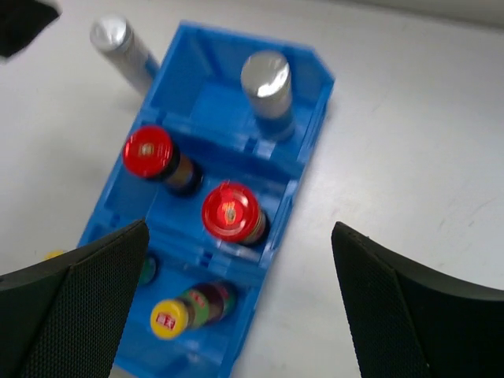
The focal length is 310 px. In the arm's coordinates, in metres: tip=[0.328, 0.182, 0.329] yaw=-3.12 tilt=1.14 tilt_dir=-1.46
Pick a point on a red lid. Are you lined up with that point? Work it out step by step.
Red lid: at (231, 210)
Going straight down, the gripper lands at: (289, 257)
Gap right in the image ≈ -0.053 m
Gap up in the image ≈ 0.045 m
Image right, in the arm's axes = (cos(yaw), sin(yaw)) = (cos(-3.12), sin(-3.12)) = (-1.000, -0.022)
Image up, in the arm's axes = (-sin(yaw), cos(yaw)) = (0.022, -1.000)
Move = gap right * image right + gap up * image up = -0.053 * (-1.000, -0.022) + 0.045 * (0.022, -1.000) = (0.054, -0.044) m
Goal = tip + move = (0.328, 0.182) + (0.054, -0.044) = (0.382, 0.138) m
Length of the move = sqrt(0.054^2 + (-0.044)^2) = 0.070 m
Lined up (within 0.02 m)? 0.070 >= 0.02, so no
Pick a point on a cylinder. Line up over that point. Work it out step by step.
Cylinder: at (113, 35)
Going straight down, the gripper lands at: (289, 257)
Gap right in the image ≈ -0.225 m
Gap up in the image ≈ 0.293 m
Image right, in the arm's axes = (cos(yaw), sin(yaw)) = (cos(-3.12), sin(-3.12)) = (-1.000, -0.022)
Image up, in the arm's axes = (-sin(yaw), cos(yaw)) = (0.022, -1.000)
Move = gap right * image right + gap up * image up = -0.225 * (-1.000, -0.022) + 0.293 * (0.022, -1.000) = (0.231, -0.288) m
Goal = tip + move = (0.328, 0.182) + (0.231, -0.288) = (0.559, -0.106) m
Length of the move = sqrt(0.231^2 + (-0.288)^2) = 0.369 m
Lined up before moving (within 0.02 m)? 0.369 >= 0.02, so no
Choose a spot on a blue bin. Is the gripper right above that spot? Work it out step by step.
Blue bin: at (194, 98)
Going straight down, the gripper lands at: (289, 257)
Gap right in the image ≈ -0.157 m
Gap up in the image ≈ 0.270 m
Image right, in the arm's axes = (cos(yaw), sin(yaw)) = (cos(-3.12), sin(-3.12)) = (-1.000, -0.022)
Image up, in the arm's axes = (-sin(yaw), cos(yaw)) = (0.022, -1.000)
Move = gap right * image right + gap up * image up = -0.157 * (-1.000, -0.022) + 0.270 * (0.022, -1.000) = (0.163, -0.267) m
Goal = tip + move = (0.328, 0.182) + (0.163, -0.267) = (0.491, -0.085) m
Length of the move = sqrt(0.163^2 + (-0.267)^2) = 0.313 m
Lined up (within 0.02 m)? 0.313 >= 0.02, so no
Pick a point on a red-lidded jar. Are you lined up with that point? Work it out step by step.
Red-lidded jar: at (153, 157)
Going straight down, the gripper lands at: (289, 257)
Gap right in the image ≈ -0.155 m
Gap up in the image ≈ 0.115 m
Image right, in the arm's axes = (cos(yaw), sin(yaw)) = (cos(-3.12), sin(-3.12)) = (-1.000, -0.022)
Image up, in the arm's axes = (-sin(yaw), cos(yaw)) = (0.022, -1.000)
Move = gap right * image right + gap up * image up = -0.155 * (-1.000, -0.022) + 0.115 * (0.022, -1.000) = (0.158, -0.112) m
Goal = tip + move = (0.328, 0.182) + (0.158, -0.112) = (0.486, 0.070) m
Length of the move = sqrt(0.158^2 + (-0.112)^2) = 0.194 m
Lined up (within 0.02 m)? 0.194 >= 0.02, so no
